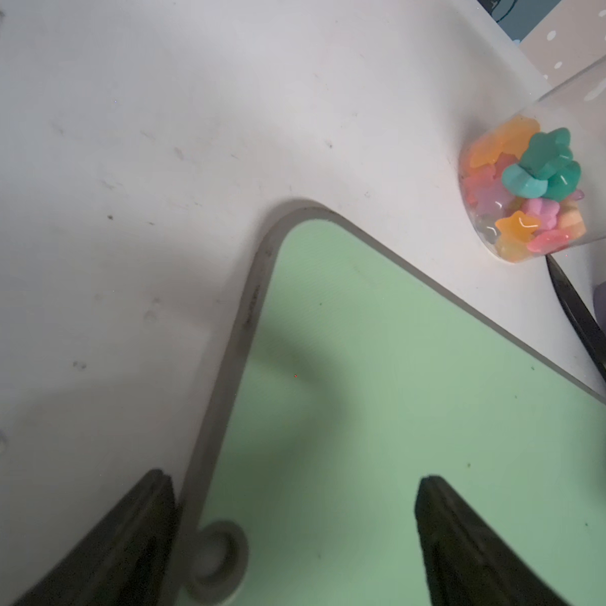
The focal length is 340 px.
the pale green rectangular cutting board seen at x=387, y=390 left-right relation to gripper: right
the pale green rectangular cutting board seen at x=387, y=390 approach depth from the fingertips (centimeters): 3.8
